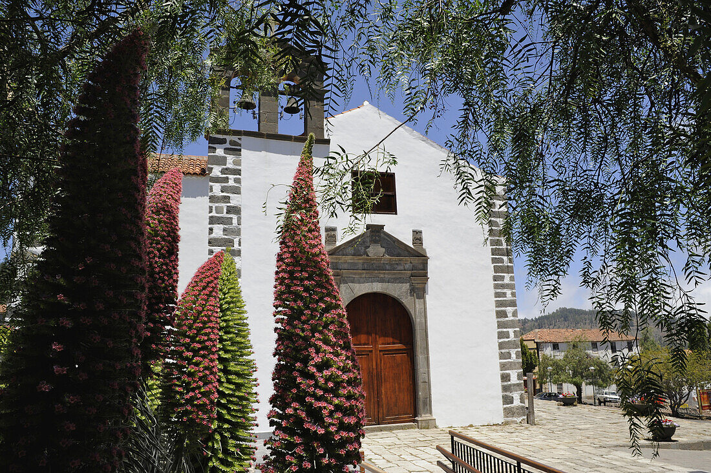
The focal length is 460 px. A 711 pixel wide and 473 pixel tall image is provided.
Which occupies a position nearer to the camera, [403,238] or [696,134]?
[696,134]

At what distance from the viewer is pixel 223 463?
386cm

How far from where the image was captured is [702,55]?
2.89 ft

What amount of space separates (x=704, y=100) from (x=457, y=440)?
330 inches

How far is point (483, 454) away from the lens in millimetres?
5371

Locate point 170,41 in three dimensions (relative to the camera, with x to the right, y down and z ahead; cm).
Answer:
(-71, -75, 177)

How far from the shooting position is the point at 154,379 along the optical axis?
11.4 feet

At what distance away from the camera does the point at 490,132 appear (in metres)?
2.28

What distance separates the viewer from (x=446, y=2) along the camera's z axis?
2217 millimetres

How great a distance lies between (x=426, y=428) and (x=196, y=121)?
818 centimetres

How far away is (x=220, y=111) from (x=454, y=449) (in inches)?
211

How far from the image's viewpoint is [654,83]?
213 centimetres

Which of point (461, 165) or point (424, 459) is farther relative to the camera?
point (424, 459)

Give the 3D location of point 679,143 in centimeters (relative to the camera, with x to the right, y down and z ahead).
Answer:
(128, -37, 182)

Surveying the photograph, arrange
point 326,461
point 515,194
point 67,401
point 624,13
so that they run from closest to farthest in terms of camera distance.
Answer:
point 67,401
point 624,13
point 515,194
point 326,461

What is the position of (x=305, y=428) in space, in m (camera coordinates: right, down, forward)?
(-0.41, 1.58, 3.78)

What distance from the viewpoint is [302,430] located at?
12.5ft

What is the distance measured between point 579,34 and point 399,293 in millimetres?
7960

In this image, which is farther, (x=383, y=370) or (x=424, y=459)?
(x=383, y=370)

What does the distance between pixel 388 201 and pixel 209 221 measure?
3655mm

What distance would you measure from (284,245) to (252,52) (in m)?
3.11

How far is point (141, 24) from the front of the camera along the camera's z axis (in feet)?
7.05

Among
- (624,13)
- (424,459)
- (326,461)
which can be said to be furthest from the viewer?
(424,459)
